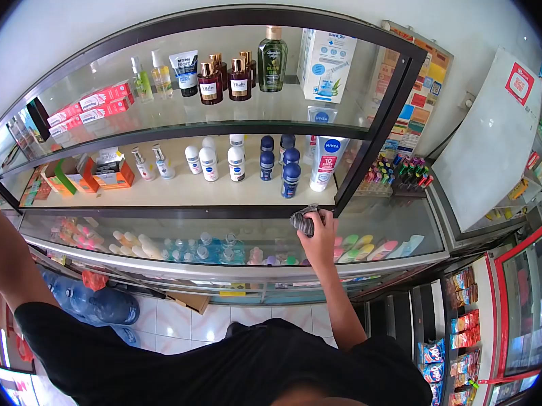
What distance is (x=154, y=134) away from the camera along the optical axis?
0.46 metres

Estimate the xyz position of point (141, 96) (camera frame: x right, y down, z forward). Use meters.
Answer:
(-0.283, -0.238, 0.349)

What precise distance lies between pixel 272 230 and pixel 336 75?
95.8 centimetres

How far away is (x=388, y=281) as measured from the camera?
83.7cm

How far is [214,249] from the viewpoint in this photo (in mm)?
636

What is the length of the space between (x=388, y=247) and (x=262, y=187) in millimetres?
485

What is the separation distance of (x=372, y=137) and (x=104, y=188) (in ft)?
2.34

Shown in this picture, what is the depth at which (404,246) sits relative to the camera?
0.66 metres

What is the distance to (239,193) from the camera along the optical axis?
1.782ft

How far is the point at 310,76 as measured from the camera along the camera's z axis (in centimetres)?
34.1

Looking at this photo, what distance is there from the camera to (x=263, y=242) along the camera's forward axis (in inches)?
45.93

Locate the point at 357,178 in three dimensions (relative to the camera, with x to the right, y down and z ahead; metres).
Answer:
(0.187, -0.053, 0.421)

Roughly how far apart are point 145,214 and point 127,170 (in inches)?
12.82

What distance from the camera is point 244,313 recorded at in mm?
1277

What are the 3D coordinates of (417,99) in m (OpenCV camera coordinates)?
(0.468, -0.334, 0.480)

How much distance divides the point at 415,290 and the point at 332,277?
660 millimetres

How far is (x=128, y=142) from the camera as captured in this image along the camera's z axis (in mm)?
450
